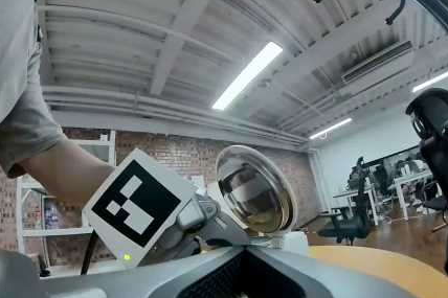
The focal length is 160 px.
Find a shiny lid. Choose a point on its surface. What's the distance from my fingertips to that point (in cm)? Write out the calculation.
Where the fingertips would meet: pixel (237, 243), depth ≈ 10.7 cm
Shiny lid: pixel (254, 186), depth ≈ 17.6 cm
Forward = object depth - fingertip depth = 17.6 - 10.7 = 6.9 cm
Right of the fingertips ≈ 1.5 cm
Down from the fingertips ≈ -3.3 cm
Distance = sqrt(forward^2 + right^2 + down^2) = sqrt(6.9^2 + 1.5^2 + (-3.3)^2) = 7.8 cm
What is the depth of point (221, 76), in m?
2.264
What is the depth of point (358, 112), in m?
3.952
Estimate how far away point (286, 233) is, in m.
0.200
